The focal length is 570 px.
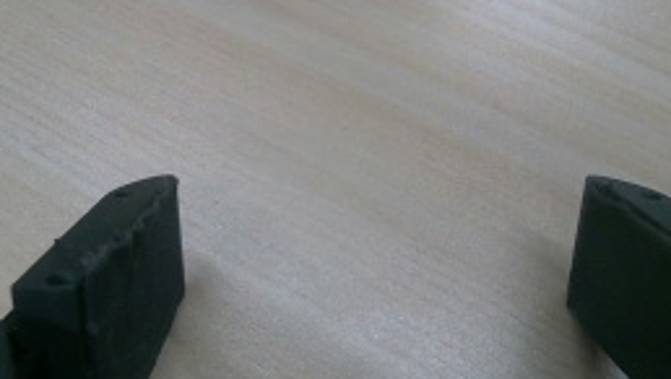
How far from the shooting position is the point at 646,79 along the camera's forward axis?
0.428 feet

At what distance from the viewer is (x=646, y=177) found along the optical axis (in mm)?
118

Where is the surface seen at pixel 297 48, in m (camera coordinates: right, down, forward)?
(-0.009, -0.034, 0.133)

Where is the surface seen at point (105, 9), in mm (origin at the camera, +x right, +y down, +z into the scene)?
(-57, -45, 138)

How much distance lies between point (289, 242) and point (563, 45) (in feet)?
0.27

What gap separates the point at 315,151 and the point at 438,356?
0.05 m

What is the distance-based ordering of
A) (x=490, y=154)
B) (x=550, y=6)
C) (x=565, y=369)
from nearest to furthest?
(x=565, y=369), (x=490, y=154), (x=550, y=6)

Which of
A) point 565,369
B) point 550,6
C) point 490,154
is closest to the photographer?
point 565,369

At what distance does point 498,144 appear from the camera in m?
0.12

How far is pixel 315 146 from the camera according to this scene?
12.0cm

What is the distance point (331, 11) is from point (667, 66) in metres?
0.08

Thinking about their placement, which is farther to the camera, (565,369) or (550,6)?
(550,6)

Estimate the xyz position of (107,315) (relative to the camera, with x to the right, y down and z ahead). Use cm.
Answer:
(-2.7, 1.5, 6.6)

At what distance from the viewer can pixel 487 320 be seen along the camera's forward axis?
0.340 feet

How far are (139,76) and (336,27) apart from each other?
48 millimetres

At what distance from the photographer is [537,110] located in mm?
126

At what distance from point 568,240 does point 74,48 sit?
11.8 cm

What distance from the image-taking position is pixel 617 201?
0.08 m

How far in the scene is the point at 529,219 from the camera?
0.372 ft

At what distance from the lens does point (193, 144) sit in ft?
0.39

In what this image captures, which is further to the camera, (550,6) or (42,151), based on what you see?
(550,6)
